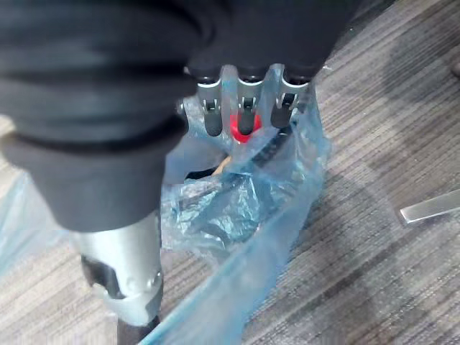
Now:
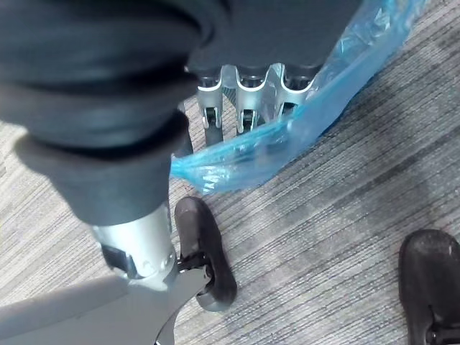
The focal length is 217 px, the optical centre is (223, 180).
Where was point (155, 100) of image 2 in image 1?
on the gripper
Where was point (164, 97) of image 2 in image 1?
on the gripper
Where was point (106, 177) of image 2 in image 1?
on the gripper
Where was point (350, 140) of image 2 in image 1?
[299, 248]
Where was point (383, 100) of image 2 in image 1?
[326, 212]
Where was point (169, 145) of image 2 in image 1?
on the gripper
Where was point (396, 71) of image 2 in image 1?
[335, 186]
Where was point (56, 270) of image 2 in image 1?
out of view
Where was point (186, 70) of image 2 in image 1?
on the gripper
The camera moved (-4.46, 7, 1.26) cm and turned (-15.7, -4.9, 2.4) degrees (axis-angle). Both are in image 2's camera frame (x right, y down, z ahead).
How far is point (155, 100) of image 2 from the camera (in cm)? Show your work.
Same point in image 1: it moves with the camera, so can't triangulate
Depth ≈ 4.9 cm
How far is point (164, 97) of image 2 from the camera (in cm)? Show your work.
Same point in image 1: it moves with the camera, so can't triangulate
Depth ≈ 5.1 cm
